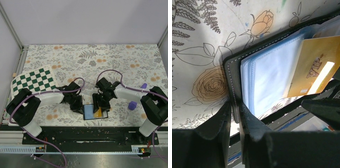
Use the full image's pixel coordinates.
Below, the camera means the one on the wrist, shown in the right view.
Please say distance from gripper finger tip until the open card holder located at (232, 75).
From the end effector fingertips to the open card holder located at (232, 75) it is 4.1 centimetres.
